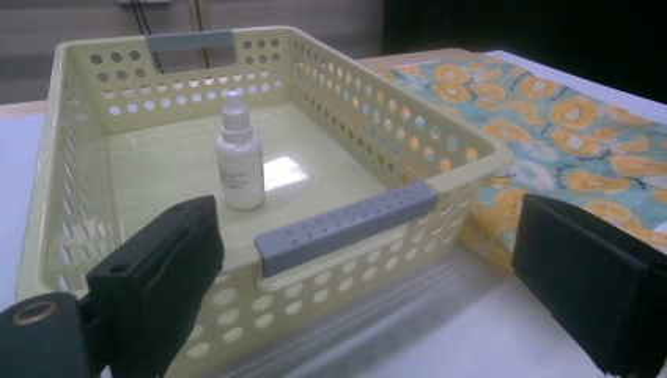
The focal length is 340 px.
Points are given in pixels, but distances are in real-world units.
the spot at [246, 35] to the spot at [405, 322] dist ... 31 centimeters
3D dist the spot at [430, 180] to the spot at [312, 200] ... 13 centimeters
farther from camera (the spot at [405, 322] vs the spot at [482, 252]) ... The spot at [482, 252]
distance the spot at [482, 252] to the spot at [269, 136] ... 22 centimeters
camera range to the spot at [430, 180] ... 16 centimeters
